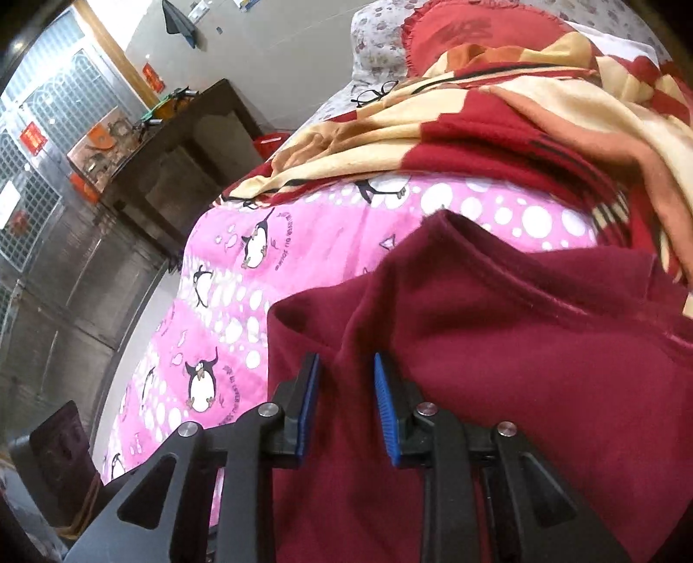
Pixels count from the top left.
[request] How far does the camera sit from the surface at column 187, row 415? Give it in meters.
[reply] 0.184 meters.
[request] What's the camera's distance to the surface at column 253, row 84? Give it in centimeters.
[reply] 105.0 centimeters.
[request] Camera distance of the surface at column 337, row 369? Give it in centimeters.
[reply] 11.7 centimeters.
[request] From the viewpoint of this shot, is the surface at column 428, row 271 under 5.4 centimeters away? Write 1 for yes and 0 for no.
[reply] 0
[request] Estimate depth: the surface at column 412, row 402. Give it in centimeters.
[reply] 8.1 centimeters.
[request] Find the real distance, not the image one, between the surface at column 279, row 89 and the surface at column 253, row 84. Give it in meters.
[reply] 0.182 meters.
